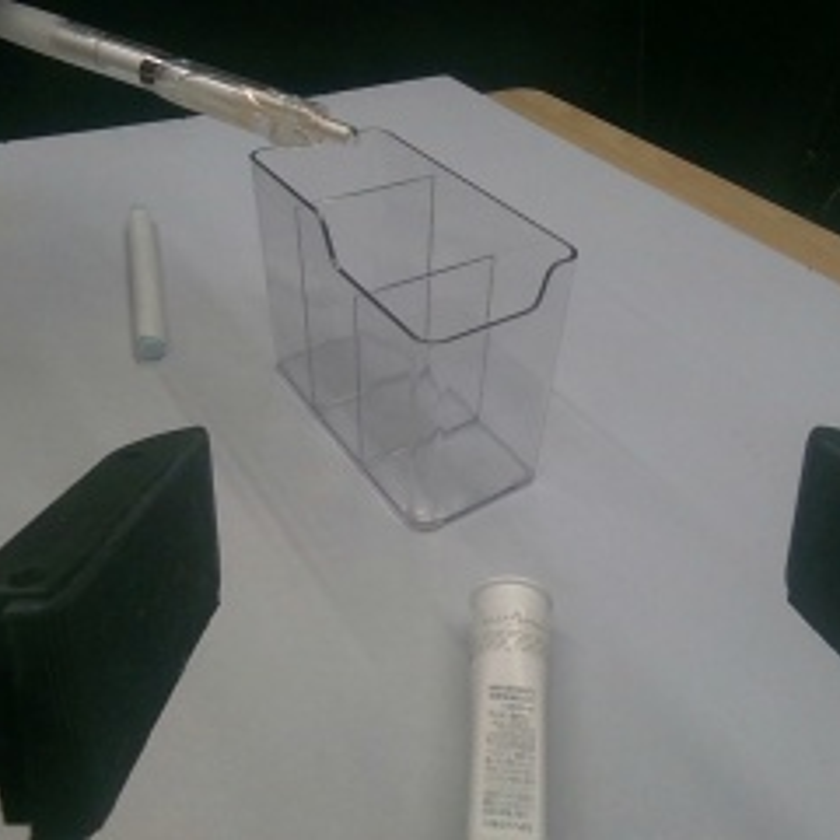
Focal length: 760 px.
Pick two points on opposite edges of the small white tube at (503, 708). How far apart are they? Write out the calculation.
Physical size ≈ 1.9 cm
Opposite edges: (475, 708), (545, 709)
Apparent size = √((545 − 475)² + (709 − 708)²) = 70 px
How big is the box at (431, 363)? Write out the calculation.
Physical size ≈ 15.1 cm
Opposite edges: (406, 144), (449, 519)
Apparent size = √((449 − 406)² + (519 − 144)²) = 377 px
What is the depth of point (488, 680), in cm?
21.5
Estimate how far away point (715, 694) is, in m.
0.240
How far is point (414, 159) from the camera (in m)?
0.304
